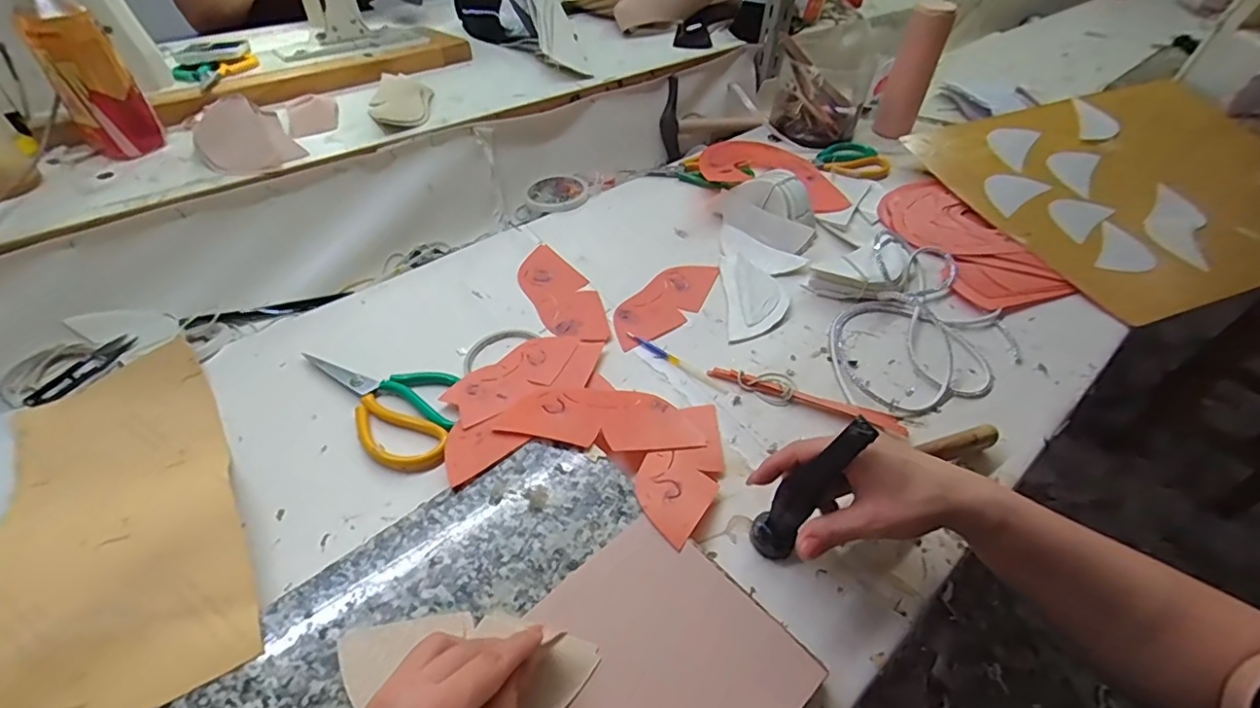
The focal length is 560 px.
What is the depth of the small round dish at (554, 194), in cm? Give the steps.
Edges: (526, 197), (589, 190)
True size ≈ 8.9 cm
Apparent size = sqrt((589 - 526)^2 + (197 - 190)^2) = 63 px
Distance from the camera = focal length * true size / apparent size = 560 * 8.9 / 63 = 79.1 cm
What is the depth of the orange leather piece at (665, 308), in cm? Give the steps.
Edges: (619, 343), (716, 266)
True size ≈ 14.1 cm
Apparent size = sqrt((716 - 619)^2 + (343 - 266)^2) = 124 px
Distance from the camera = focal length * true size / apparent size = 560 * 14.1 / 124 = 63.7 cm
